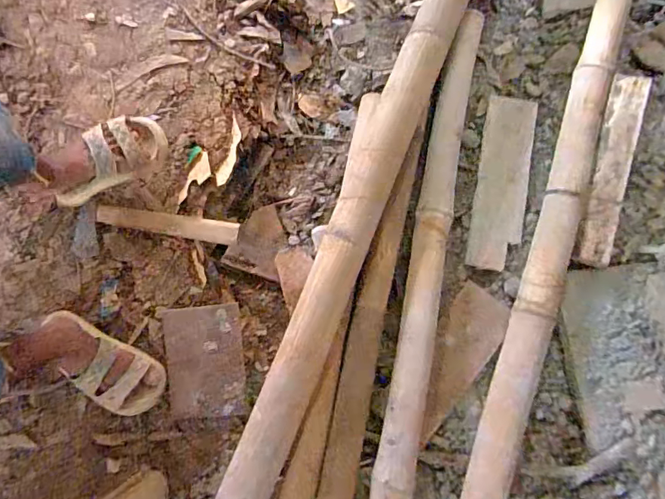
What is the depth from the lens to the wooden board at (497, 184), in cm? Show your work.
Edge pixels: (515, 98), (489, 271)
True span across the line of sight ≈ 34.2 cm
Span in pixels = √((515 − 489)² + (271 − 98)²) = 175 px
Focal length ≈ 460 px
Depth = focal length × true span ÷ span in pixels = 460 × 34.2 ÷ 175 = 89.9 cm
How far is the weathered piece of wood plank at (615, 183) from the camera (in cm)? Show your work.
Edge pixels: (634, 75), (589, 267)
True span across the line of sight ≈ 36.0 cm
Span in pixels = √((634 − 589)² + (267 − 75)²) = 197 px
Depth = focal length × true span ÷ span in pixels = 460 × 36.0 ÷ 197 = 84.1 cm
